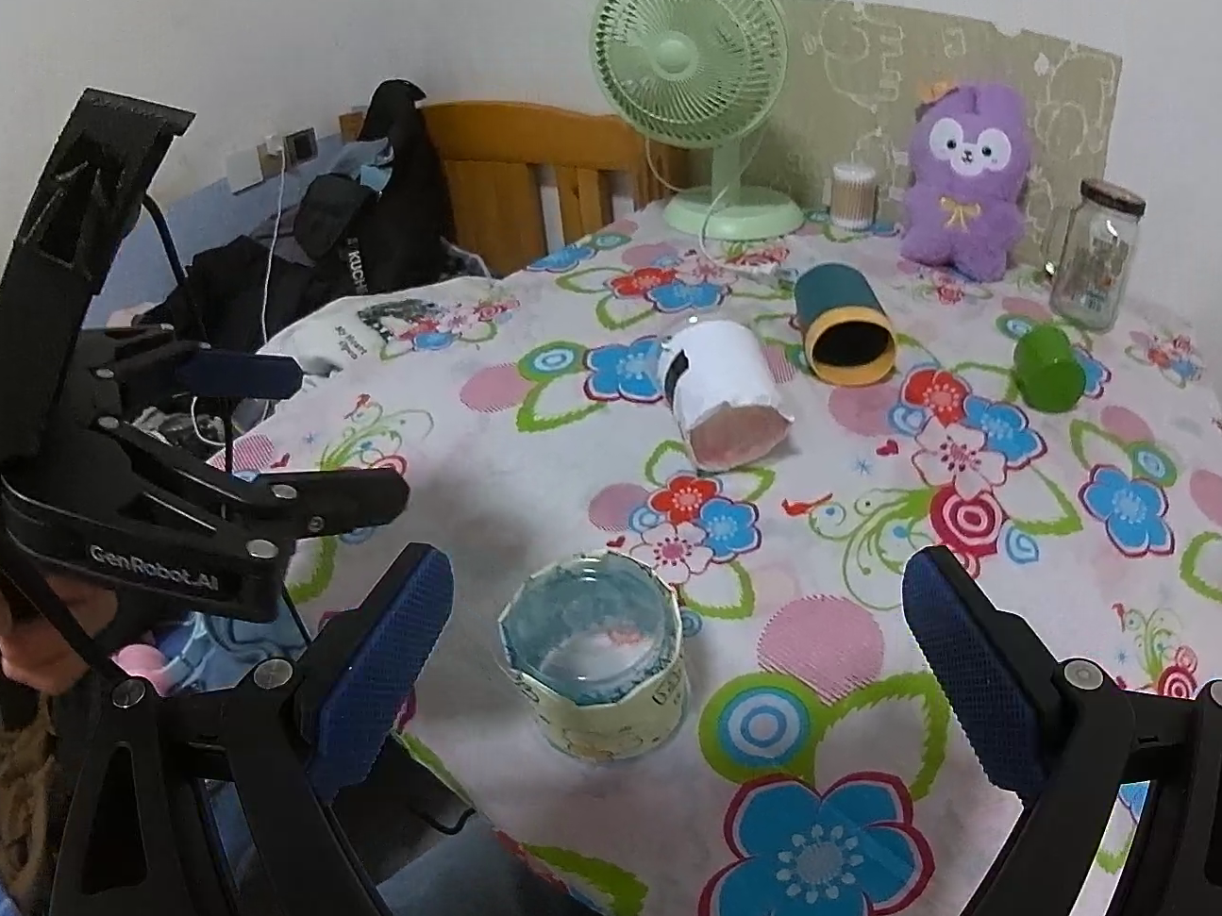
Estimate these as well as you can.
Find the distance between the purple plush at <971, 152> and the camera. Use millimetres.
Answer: Roughly 520 millimetres.
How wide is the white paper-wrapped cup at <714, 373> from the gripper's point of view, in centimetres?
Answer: Roughly 5.8 centimetres.
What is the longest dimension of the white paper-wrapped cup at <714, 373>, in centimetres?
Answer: Roughly 8.9 centimetres.
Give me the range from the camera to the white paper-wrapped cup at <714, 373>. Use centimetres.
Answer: Roughly 31.4 centimetres.
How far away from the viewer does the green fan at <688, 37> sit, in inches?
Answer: Roughly 19.4 inches.
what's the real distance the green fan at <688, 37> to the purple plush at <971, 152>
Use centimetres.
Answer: Roughly 31.5 centimetres.
